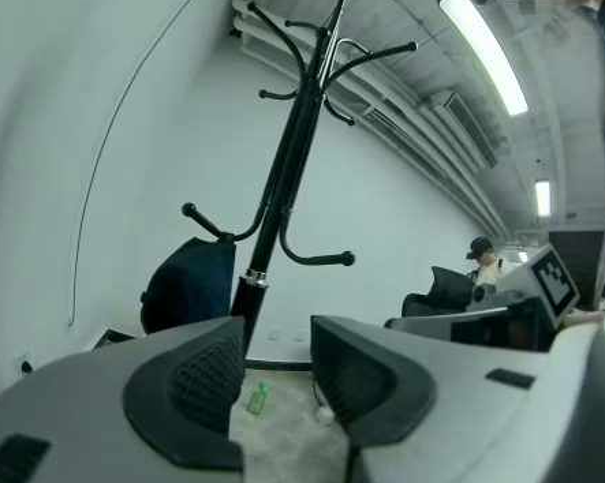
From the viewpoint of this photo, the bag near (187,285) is 25 centimetres away.
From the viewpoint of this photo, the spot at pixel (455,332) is 15 centimetres away.
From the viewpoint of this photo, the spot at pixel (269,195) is 34 centimetres away.
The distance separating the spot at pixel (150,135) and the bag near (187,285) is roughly 118 centimetres.
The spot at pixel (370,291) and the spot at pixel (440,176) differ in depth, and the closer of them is the spot at pixel (370,291).
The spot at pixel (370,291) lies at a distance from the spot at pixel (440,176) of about 197 centimetres.
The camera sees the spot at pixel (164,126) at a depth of 105 centimetres.
